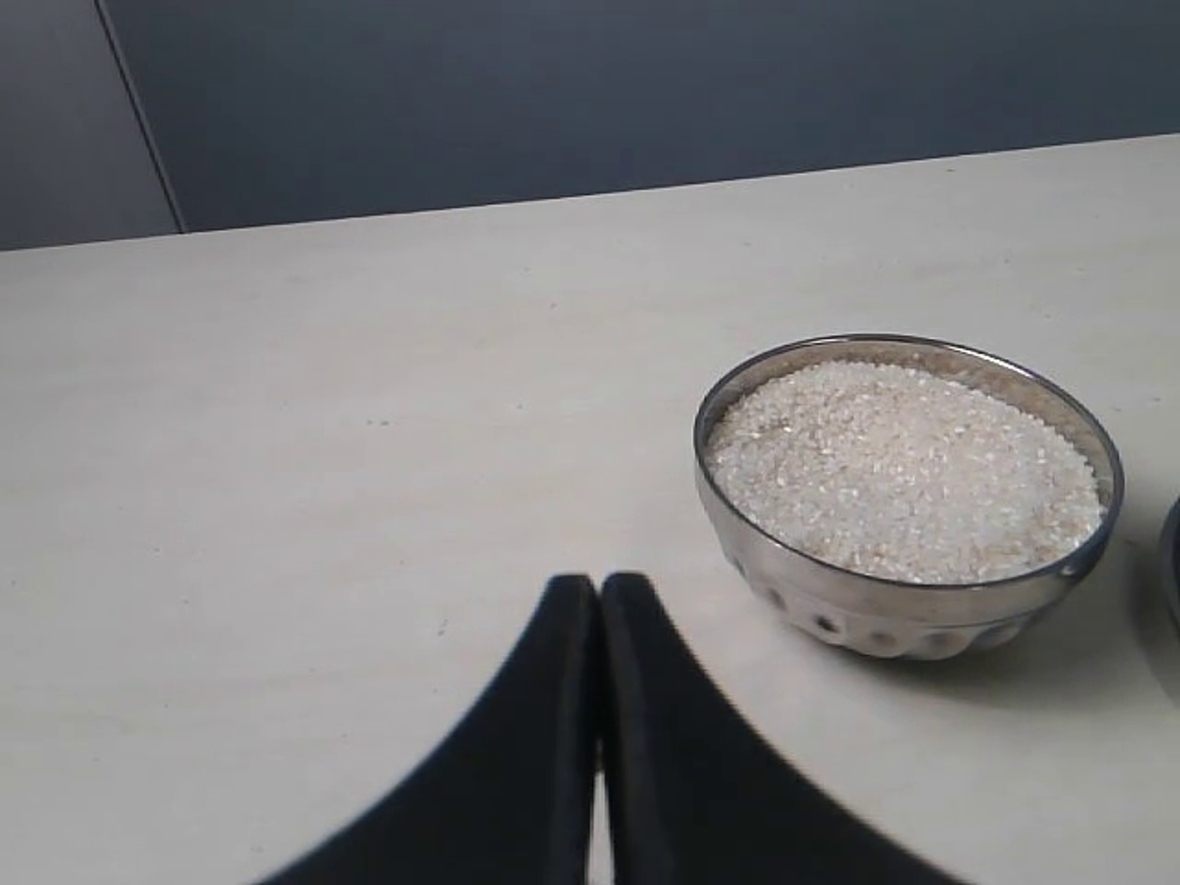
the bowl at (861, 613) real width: 129 mm
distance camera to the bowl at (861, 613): 271 mm
